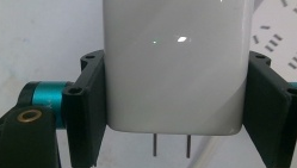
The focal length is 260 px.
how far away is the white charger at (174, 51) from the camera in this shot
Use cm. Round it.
8

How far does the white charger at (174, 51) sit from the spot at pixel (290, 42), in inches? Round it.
7

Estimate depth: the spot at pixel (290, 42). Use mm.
226

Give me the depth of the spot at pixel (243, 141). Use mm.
260

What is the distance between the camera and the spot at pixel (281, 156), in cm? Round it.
8

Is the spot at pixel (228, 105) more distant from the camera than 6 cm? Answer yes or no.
Yes

